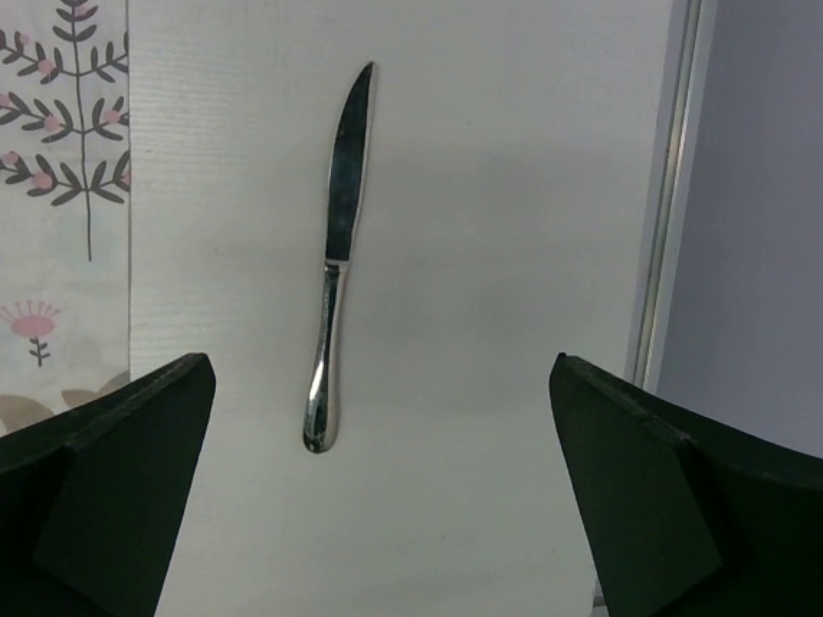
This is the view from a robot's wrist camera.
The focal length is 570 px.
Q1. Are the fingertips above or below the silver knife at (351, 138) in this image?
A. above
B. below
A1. B

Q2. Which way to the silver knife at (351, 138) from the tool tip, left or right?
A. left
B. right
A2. A

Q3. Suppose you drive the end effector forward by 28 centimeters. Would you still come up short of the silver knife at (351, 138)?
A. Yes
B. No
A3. B

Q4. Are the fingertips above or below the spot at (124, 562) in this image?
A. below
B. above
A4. B

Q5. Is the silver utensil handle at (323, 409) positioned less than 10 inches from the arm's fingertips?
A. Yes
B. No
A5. A

